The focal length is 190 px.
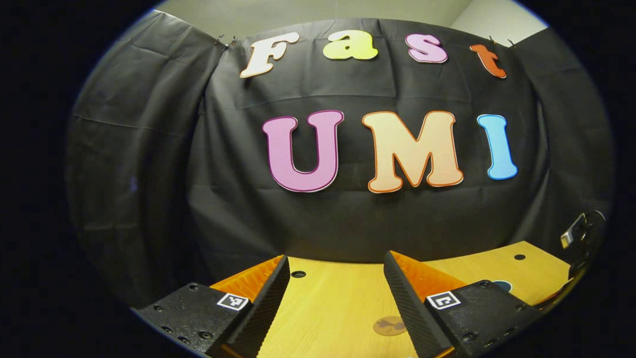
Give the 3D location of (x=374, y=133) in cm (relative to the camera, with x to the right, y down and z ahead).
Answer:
(18.0, -16.8, 56.5)

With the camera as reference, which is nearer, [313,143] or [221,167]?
[313,143]

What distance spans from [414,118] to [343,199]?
0.398m

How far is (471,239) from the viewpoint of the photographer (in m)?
0.499

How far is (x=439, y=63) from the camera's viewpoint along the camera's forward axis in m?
0.514

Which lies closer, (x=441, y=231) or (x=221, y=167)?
(x=441, y=231)

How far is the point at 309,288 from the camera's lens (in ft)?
1.543

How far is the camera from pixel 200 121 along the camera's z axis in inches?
28.36

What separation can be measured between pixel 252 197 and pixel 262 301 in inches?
24.60

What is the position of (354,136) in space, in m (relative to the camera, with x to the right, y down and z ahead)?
(0.118, -0.156, 0.584)

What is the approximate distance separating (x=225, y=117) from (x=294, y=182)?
0.451 metres

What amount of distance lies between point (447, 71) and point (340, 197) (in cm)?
73.2

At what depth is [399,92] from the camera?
0.565 metres

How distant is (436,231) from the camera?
0.537 metres

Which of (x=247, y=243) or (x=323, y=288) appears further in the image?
(x=247, y=243)

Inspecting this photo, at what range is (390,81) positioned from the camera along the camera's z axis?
570mm

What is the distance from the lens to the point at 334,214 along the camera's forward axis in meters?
0.608
